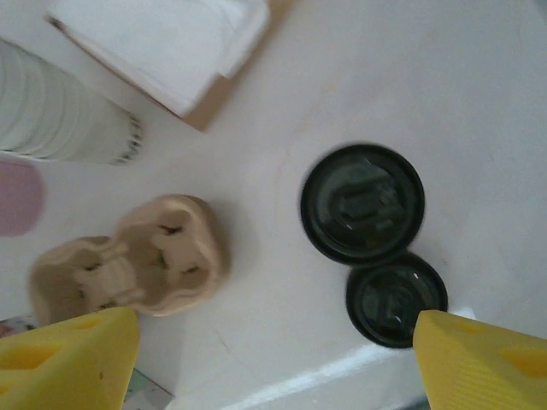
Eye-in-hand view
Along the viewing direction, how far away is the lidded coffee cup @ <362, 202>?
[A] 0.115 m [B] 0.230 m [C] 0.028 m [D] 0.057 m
B
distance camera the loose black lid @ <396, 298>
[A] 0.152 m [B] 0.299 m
B
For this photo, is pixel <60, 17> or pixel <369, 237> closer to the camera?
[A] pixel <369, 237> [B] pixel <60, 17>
A
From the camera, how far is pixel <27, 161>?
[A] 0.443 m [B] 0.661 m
A
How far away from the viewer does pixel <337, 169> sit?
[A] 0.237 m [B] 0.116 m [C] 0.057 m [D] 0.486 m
A
